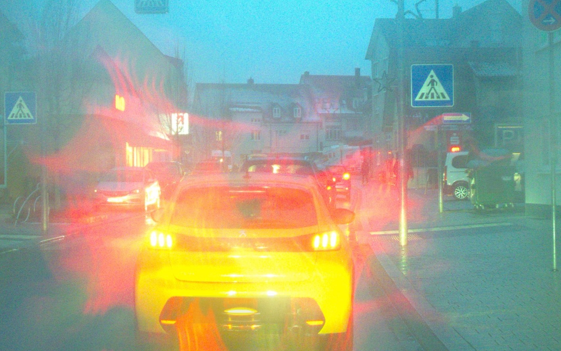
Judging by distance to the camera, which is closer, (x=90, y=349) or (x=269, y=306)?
(x=269, y=306)

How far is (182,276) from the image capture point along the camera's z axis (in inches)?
324

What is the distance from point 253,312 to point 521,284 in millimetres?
6307

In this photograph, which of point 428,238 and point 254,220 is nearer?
point 254,220

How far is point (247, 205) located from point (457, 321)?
3218 millimetres

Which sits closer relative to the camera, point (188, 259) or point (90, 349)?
point (188, 259)

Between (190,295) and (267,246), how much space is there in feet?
2.15

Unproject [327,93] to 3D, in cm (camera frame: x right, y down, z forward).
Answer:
(83, -144, 1999)

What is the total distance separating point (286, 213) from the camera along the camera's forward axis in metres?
8.22

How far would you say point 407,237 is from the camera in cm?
1975

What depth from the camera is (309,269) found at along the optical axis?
8239 millimetres

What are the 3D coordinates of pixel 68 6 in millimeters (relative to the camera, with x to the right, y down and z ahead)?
(-5771, -4569, 30874)

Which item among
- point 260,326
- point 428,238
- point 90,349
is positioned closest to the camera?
point 260,326

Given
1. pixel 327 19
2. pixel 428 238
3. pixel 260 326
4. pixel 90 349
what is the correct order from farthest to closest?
pixel 428 238, pixel 327 19, pixel 90 349, pixel 260 326

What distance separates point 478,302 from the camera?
12.0 m

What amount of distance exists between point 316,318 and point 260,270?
53 centimetres

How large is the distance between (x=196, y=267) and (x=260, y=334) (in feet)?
2.20

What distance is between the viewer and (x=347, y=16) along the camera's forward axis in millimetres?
19773

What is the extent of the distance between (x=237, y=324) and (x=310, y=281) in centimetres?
62

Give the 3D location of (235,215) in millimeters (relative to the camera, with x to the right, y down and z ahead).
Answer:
(-329, 287, 8260)

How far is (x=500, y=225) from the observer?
23586 mm

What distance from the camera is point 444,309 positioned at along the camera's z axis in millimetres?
11517

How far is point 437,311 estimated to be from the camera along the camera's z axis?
1141 cm
